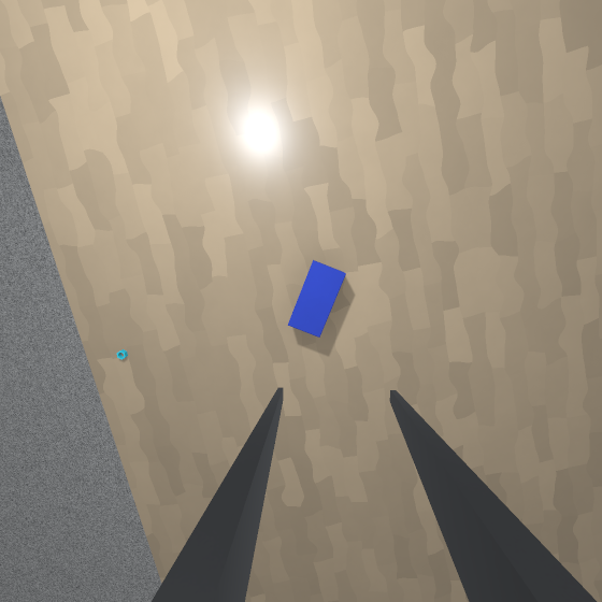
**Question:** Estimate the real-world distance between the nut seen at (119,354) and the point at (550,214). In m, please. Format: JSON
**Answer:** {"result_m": 0.67}

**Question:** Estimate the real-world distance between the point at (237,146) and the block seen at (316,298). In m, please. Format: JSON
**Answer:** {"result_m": 0.24}

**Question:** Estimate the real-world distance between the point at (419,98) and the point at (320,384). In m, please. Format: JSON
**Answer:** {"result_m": 0.43}

